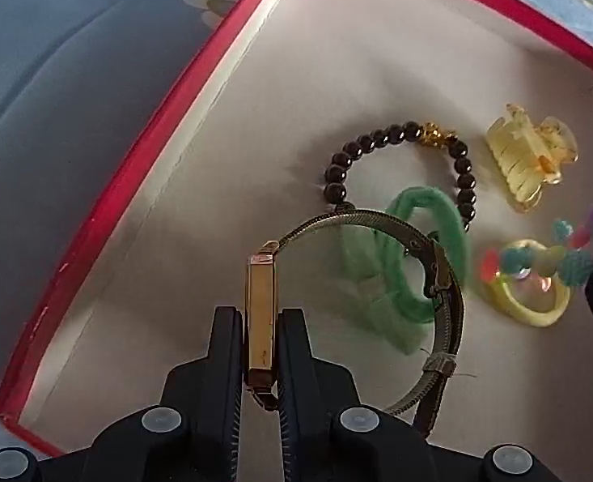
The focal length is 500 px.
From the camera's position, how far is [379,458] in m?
0.07

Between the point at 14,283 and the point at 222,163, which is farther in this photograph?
the point at 222,163

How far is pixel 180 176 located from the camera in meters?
0.16

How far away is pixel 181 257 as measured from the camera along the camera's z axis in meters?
0.15

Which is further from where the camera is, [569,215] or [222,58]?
[569,215]

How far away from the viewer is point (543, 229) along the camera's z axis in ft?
0.65

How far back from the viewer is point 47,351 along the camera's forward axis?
10.9cm

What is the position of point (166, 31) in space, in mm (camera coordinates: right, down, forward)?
(-53, -86, 188)

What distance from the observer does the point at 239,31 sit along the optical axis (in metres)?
0.18

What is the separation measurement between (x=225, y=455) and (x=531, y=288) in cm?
14.3

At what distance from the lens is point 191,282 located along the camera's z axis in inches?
5.69

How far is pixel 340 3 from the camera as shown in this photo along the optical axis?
0.23 metres

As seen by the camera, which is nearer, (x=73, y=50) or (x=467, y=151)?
(x=73, y=50)

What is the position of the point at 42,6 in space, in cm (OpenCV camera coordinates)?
(-11.7, -10.7, 19.2)

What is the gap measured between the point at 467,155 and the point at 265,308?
0.13 meters

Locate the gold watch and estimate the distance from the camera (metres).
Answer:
(259, 312), 0.113 metres

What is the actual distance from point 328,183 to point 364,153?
0.03 m

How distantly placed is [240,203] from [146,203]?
0.103 ft
